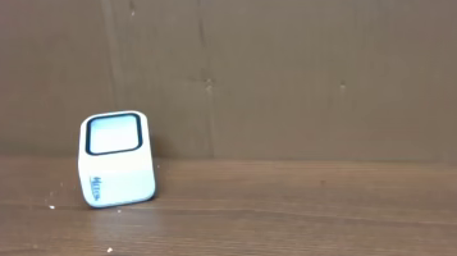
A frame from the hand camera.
1. Please work out how wide the white barcode scanner is.
88 millimeters
